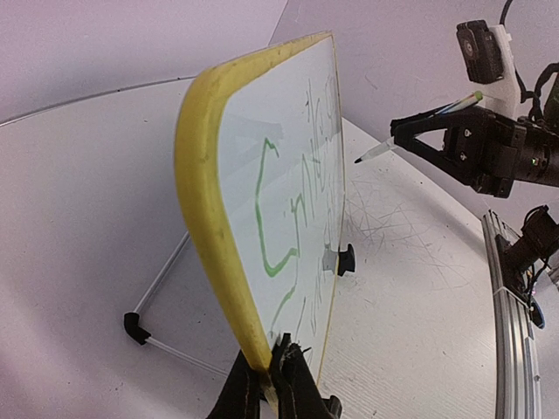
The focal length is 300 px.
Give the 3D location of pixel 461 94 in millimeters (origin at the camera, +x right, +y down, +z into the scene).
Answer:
(451, -261, 576)

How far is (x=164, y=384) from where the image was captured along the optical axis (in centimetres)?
16.9

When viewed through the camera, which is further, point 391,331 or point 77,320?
point 391,331

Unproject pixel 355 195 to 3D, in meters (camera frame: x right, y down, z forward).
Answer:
(0.132, -0.013, 0.456)

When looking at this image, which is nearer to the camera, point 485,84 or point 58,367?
point 58,367

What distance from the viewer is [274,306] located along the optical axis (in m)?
0.089

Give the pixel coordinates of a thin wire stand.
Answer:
[159, 278]

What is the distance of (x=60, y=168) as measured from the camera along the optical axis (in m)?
0.263

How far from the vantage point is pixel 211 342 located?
0.208 metres

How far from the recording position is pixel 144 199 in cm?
28.4

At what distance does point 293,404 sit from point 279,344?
0.096 ft

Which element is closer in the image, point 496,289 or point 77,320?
point 77,320

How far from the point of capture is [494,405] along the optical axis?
0.779 feet

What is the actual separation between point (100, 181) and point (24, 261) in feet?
0.397

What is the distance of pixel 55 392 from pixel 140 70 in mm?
507

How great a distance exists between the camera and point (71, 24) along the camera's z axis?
299 mm

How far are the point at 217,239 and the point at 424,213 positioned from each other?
0.552m

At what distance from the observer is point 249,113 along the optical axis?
0.068 m
